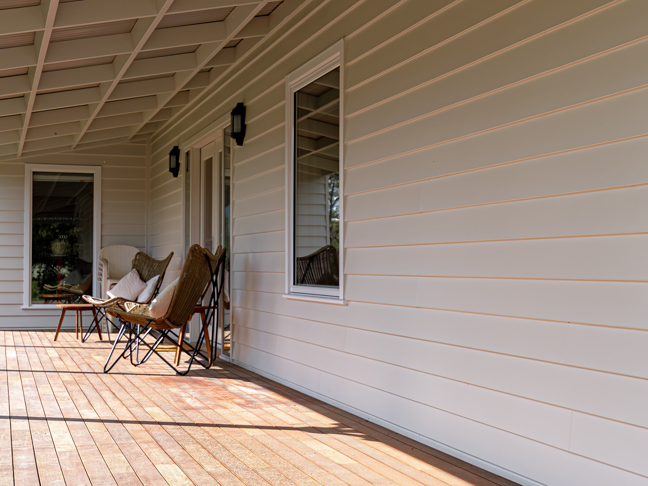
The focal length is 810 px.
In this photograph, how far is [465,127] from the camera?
11.5ft

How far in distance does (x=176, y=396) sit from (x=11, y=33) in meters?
2.41

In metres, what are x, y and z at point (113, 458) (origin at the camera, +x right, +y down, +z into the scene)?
(-0.92, 0.94, 3.52)

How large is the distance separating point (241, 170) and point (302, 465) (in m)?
3.67

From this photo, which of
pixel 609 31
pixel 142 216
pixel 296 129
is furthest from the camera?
pixel 142 216

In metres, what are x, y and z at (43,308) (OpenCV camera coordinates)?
(-3.66, 0.86, 10.47)

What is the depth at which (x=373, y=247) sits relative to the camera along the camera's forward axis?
171 inches

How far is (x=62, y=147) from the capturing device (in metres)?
10.2

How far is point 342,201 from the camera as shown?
4.70m

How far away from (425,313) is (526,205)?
2.94 feet

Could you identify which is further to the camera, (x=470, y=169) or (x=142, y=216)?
(x=142, y=216)

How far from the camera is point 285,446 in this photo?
3.77 meters

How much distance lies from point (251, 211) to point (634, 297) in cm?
416

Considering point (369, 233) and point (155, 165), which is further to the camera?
point (155, 165)

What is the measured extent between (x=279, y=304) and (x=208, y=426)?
1644 millimetres

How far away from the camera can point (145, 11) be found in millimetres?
4669

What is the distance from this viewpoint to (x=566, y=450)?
286 cm

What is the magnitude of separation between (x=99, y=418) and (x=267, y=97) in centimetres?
273

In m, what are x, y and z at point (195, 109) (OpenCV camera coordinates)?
(-1.34, -1.39, 8.38)

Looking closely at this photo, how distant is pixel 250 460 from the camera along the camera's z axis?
3.49 meters

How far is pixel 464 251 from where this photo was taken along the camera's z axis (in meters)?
3.49

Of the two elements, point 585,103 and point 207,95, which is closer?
point 585,103

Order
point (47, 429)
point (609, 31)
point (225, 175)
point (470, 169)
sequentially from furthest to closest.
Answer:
point (225, 175)
point (47, 429)
point (470, 169)
point (609, 31)
